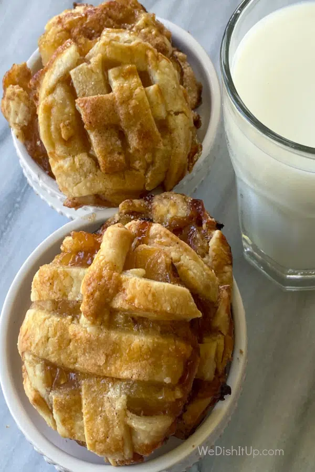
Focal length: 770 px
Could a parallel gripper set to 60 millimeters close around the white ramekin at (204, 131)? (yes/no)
no
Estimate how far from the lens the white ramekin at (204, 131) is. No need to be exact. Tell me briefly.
336 millimeters from the camera.
